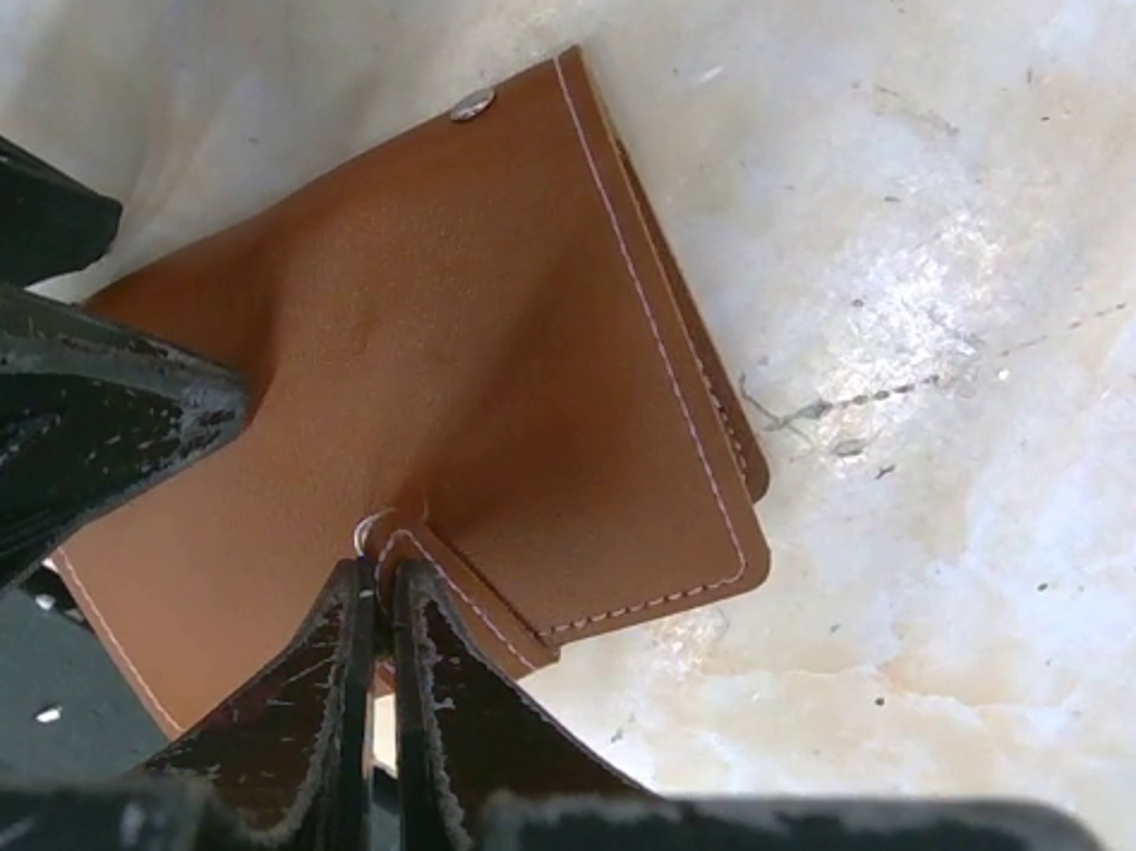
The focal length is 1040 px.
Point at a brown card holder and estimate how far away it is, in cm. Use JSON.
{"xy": [497, 432], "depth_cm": 15.4}
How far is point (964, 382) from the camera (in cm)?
14.8
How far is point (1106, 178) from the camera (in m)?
0.136
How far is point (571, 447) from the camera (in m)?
0.153
